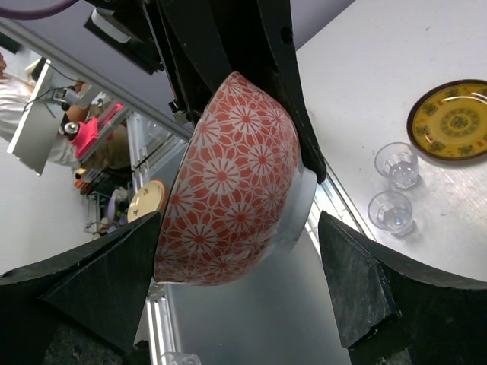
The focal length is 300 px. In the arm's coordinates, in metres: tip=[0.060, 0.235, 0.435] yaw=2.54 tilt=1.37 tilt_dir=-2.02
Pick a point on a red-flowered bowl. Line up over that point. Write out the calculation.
Red-flowered bowl: pixel (229, 194)
Going straight down, the gripper lands at: (412, 288)
Offset right in the picture ≈ 0.020 m, after correcting for the viewing angle (in raw pixels, the point is left of the landing spot)
Offset up in the picture ≈ -0.003 m
Picture right, in the arm's axes = (cos(yaw), sin(yaw)) = (cos(2.54), sin(2.54)) = (-0.824, 0.566)
Picture up, in the arm's axes = (-sin(yaw), cos(yaw)) = (-0.566, -0.824)
Move = offset right · picture right + offset up · picture up = 0.020 · (-0.824, 0.566) + (-0.003) · (-0.566, -0.824) = (-0.015, 0.014) m
Goal = tip + move = (0.060, 0.235) + (-0.015, 0.014) = (0.045, 0.249) m
Length of the move = √((-0.015)² + 0.014²) = 0.021 m
Lined up before moving (within 0.02 m)? 0.021 ≥ 0.02, so no
